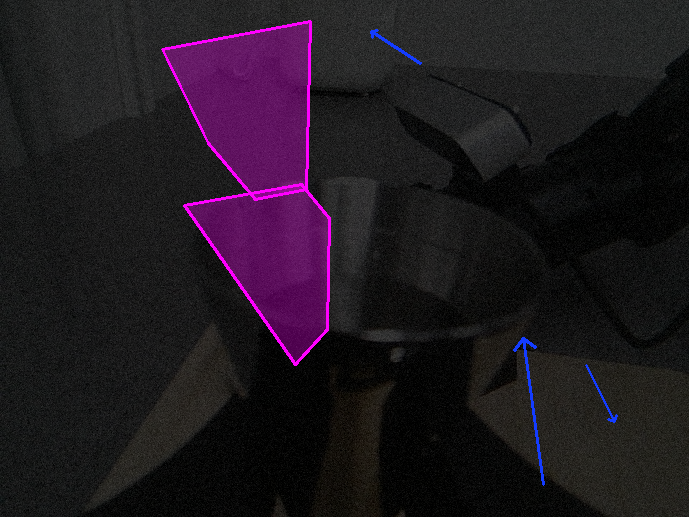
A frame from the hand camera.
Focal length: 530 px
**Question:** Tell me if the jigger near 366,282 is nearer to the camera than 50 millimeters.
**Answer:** No.

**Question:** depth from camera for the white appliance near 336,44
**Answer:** About 895 millimeters.

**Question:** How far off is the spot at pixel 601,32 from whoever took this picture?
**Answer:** Depth: 1155 millimeters.

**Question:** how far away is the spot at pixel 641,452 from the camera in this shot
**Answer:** 249 millimeters, roughly.

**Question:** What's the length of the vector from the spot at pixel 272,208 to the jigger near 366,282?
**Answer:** Roughly 22 millimeters.

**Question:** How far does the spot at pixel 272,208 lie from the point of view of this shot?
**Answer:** Roughly 88 millimeters.

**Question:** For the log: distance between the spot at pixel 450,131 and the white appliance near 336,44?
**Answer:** Looks like 732 millimeters.

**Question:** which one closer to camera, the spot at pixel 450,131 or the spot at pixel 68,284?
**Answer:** I'd say the spot at pixel 450,131.

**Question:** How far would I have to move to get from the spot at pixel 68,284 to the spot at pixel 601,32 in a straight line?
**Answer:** It comes to 1174 millimeters.

